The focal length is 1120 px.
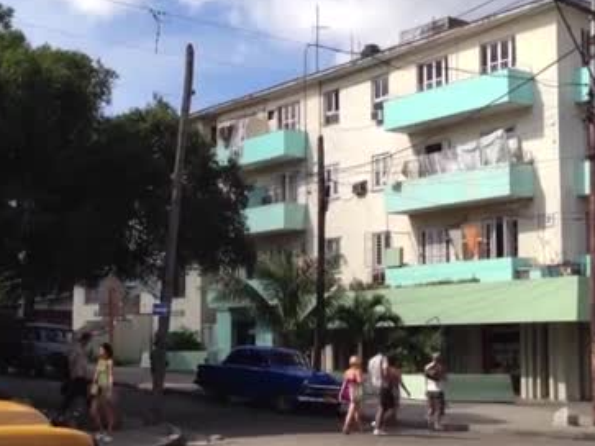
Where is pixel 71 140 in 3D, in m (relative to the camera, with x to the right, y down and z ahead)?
(-4.90, -1.79, 24.10)

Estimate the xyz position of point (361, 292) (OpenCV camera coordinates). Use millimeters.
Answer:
(2086, 2276, 36464)

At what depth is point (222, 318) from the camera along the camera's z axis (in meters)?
50.6

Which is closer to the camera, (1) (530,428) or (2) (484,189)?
(1) (530,428)

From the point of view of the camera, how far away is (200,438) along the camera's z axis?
21.5 m

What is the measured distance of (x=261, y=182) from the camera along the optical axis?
49077mm

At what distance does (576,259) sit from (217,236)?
14129 mm

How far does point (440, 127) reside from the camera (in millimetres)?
40077

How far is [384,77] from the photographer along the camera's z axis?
4336cm

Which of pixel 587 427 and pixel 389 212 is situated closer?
pixel 587 427

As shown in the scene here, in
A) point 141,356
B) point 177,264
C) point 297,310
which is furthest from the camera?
point 141,356

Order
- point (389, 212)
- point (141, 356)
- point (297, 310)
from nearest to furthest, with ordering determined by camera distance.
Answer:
point (297, 310) < point (389, 212) < point (141, 356)

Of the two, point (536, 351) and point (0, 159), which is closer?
point (0, 159)

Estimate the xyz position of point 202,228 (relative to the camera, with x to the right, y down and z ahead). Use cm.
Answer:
(-230, 14, 2692)

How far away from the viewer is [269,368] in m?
27.6

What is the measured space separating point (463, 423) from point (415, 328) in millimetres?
12215

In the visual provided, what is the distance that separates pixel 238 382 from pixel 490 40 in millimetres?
17010

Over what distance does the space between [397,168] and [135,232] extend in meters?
17.6

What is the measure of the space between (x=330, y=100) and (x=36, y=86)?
23.8m

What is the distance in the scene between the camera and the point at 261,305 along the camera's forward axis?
34537 millimetres

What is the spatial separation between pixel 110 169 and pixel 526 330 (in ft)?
57.9

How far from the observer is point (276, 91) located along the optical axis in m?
48.2

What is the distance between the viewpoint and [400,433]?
2314 centimetres
